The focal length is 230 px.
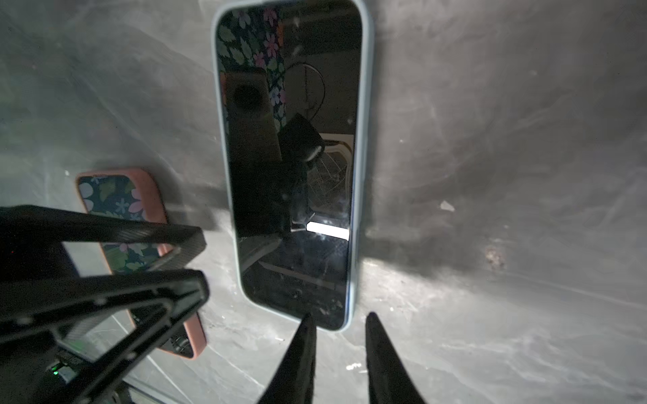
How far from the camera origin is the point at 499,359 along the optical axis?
0.366ft

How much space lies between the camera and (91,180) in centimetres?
16.0

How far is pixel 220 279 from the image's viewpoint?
162 mm

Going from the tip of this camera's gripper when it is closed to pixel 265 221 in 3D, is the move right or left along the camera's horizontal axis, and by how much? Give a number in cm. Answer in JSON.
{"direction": "left", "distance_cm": 3.8}

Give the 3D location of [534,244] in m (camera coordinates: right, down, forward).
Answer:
(0.081, 0.019, 0.093)

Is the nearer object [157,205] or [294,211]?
[294,211]

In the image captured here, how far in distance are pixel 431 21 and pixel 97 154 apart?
0.759 feet

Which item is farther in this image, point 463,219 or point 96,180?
point 96,180

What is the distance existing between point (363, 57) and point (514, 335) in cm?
13.5

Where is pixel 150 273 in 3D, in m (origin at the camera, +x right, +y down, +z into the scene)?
(-0.073, 0.029, 0.088)

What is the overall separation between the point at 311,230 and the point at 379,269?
0.133 ft

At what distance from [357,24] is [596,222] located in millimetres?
114

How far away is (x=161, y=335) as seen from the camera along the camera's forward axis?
94mm

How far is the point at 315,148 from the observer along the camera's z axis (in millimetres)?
103

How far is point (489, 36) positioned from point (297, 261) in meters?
0.122

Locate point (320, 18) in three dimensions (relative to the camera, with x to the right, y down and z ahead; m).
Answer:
(-0.007, -0.065, 0.089)

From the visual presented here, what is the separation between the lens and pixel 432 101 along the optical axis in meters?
0.091

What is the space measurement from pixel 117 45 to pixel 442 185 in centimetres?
19.6

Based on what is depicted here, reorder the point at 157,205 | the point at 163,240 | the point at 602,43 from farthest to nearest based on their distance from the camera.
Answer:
the point at 157,205 → the point at 163,240 → the point at 602,43

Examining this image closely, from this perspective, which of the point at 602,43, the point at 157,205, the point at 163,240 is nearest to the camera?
the point at 602,43

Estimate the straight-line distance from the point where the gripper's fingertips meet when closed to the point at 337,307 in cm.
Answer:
2.9

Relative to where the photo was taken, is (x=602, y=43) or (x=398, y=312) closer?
(x=602, y=43)

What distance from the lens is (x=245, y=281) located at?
14.0 centimetres

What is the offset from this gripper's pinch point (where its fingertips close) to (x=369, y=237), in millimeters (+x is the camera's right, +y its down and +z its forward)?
(17, -30, 22)

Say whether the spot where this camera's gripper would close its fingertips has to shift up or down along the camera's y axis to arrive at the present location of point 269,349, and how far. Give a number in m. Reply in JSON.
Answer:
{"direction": "down", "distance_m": 0.056}

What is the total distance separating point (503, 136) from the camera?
0.086m

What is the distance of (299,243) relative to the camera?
0.391 ft
